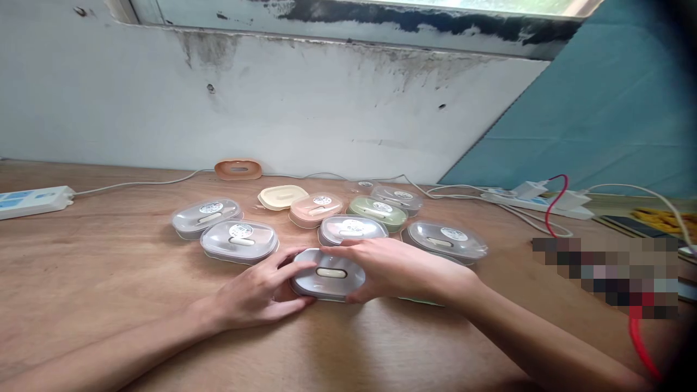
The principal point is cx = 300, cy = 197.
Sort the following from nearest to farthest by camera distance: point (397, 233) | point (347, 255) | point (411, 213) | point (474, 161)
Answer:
point (347, 255), point (397, 233), point (411, 213), point (474, 161)

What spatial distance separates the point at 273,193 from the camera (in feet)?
1.441

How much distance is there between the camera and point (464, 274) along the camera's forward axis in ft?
0.544

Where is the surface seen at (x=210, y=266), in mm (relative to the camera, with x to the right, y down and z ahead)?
(-159, 162, 303)

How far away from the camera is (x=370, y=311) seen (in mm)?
254

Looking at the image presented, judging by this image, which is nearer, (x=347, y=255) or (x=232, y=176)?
(x=347, y=255)

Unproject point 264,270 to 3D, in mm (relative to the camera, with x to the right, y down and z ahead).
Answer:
(-51, 137, 243)

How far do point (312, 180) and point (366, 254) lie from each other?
0.411 metres

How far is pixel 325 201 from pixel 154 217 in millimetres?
404

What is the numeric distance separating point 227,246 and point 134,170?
0.541 metres

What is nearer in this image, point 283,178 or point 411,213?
point 411,213

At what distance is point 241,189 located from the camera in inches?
20.55

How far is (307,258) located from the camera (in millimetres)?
294

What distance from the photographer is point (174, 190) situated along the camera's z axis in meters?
0.498

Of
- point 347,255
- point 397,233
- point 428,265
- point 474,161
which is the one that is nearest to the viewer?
point 428,265

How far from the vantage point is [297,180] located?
58.4 cm

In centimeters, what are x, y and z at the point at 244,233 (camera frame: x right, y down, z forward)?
(-10.1, 8.8, 30.8)

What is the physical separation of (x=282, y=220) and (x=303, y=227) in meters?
0.056

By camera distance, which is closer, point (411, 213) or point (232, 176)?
point (411, 213)

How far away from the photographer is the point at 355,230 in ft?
1.082

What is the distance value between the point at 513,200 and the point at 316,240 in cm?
65.6

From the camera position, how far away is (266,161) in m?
0.546

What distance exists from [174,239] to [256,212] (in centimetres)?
17.9
